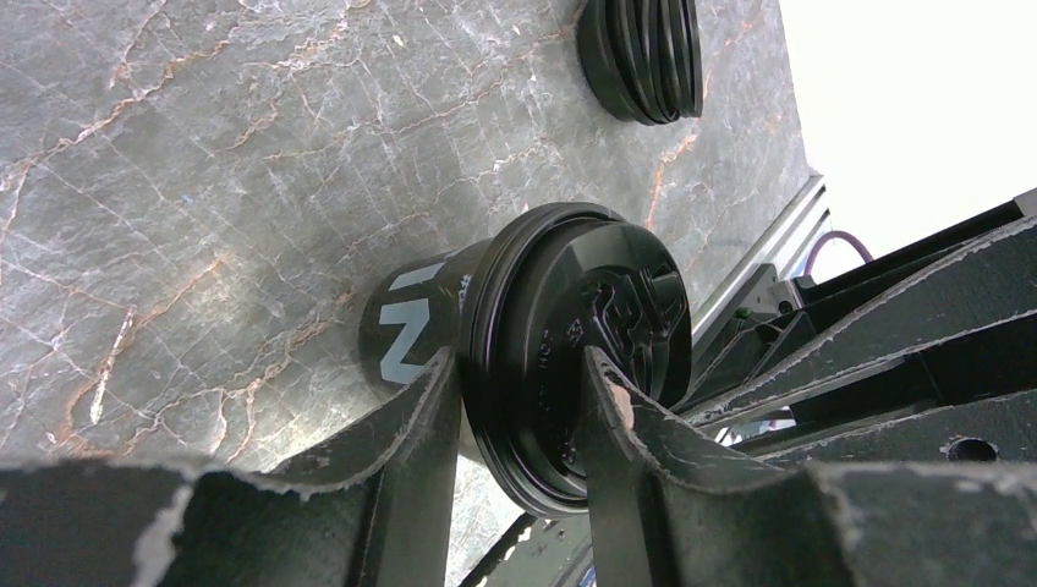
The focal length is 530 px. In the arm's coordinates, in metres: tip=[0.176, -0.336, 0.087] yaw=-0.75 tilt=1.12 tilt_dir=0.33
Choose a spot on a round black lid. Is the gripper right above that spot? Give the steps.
Round black lid: at (575, 332)
Going straight down, the gripper lands at: (519, 361)
Gap right in the image ≈ 0.006 m
Gap up in the image ≈ 0.008 m
Image right, in the arm's axes = (cos(yaw), sin(yaw)) = (cos(-0.75), sin(-0.75)) = (0.732, -0.682)
Image up, in the arm's axes = (-sin(yaw), cos(yaw)) = (0.682, 0.732)
Move = gap right * image right + gap up * image up = 0.006 * (0.732, -0.682) + 0.008 * (0.682, 0.732) = (0.010, 0.002) m
Goal = tip + move = (0.176, -0.336) + (0.010, 0.002) = (0.186, -0.334) m
Length of the move = sqrt(0.010^2 + 0.002^2) = 0.010 m
Lined up (within 0.02 m)? 0.010 < 0.02, so yes
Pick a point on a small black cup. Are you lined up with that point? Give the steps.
Small black cup: at (409, 323)
Going straight down, the gripper lands at: (519, 361)
Gap right in the image ≈ -0.011 m
Gap up in the image ≈ 0.010 m
Image right, in the arm's axes = (cos(yaw), sin(yaw)) = (cos(-0.75), sin(-0.75)) = (0.732, -0.682)
Image up, in the arm's axes = (-sin(yaw), cos(yaw)) = (0.682, 0.732)
Move = gap right * image right + gap up * image up = -0.011 * (0.732, -0.682) + 0.010 * (0.682, 0.732) = (-0.001, 0.015) m
Goal = tip + move = (0.176, -0.336) + (-0.001, 0.015) = (0.175, -0.321) m
Length of the move = sqrt((-0.001)^2 + 0.015^2) = 0.015 m
Lined up (within 0.02 m)? 0.015 < 0.02, so yes
